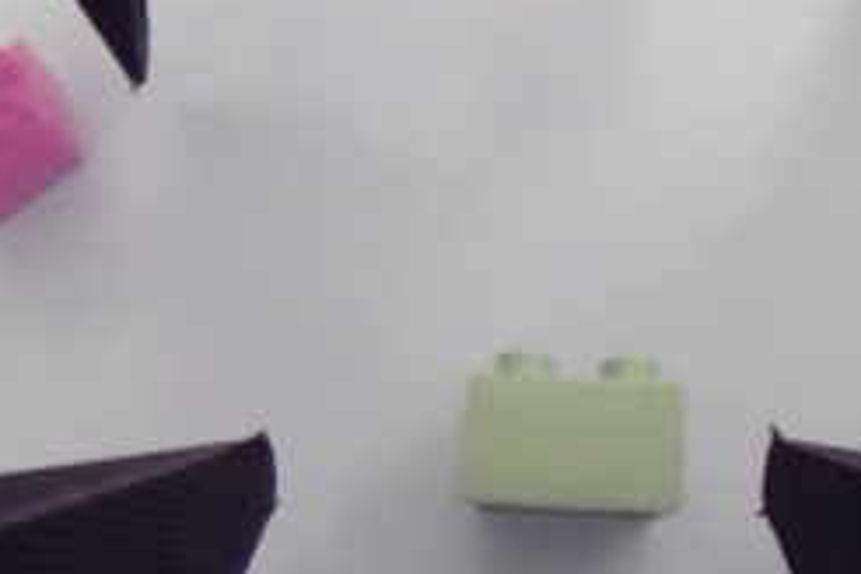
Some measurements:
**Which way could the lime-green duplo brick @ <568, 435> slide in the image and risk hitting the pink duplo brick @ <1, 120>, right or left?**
left

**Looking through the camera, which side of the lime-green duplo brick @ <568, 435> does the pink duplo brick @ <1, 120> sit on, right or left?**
left

